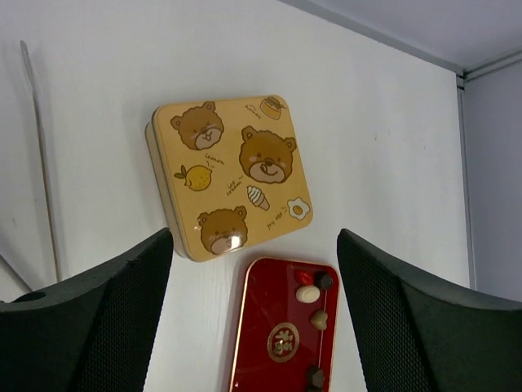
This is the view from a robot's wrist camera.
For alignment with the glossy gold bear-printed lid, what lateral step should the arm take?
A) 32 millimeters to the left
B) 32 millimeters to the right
A
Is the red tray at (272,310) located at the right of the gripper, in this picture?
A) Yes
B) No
A
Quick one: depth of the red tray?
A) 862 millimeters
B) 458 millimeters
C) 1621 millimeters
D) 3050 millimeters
B
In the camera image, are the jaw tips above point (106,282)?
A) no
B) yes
B
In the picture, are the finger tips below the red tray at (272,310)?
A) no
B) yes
A
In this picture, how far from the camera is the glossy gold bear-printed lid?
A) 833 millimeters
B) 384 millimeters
B
